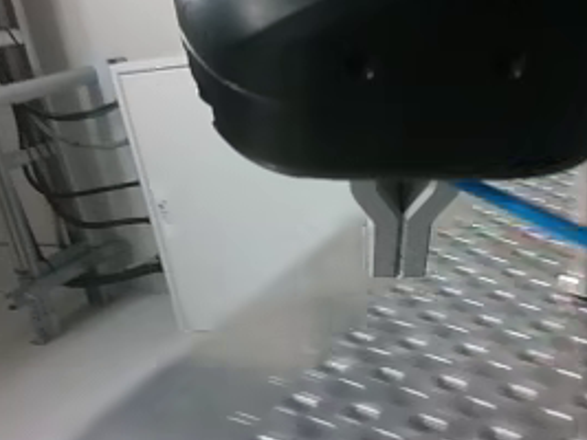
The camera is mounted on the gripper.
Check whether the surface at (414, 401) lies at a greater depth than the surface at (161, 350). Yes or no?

no

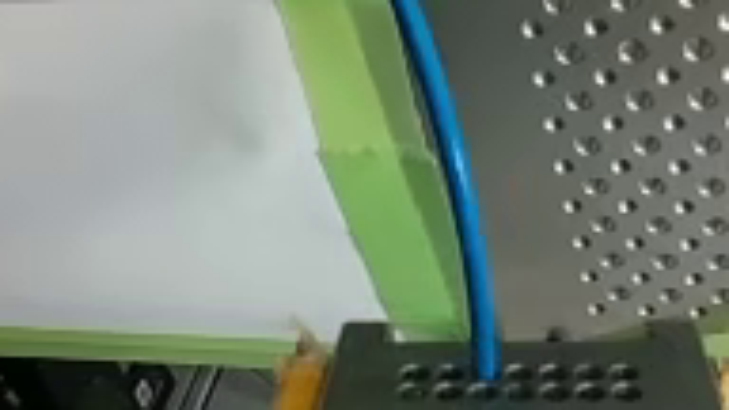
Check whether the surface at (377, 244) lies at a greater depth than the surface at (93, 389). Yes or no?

no

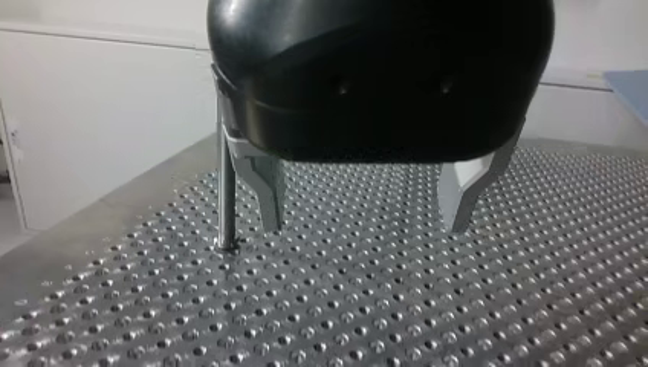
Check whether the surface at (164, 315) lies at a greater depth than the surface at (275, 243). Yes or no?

no

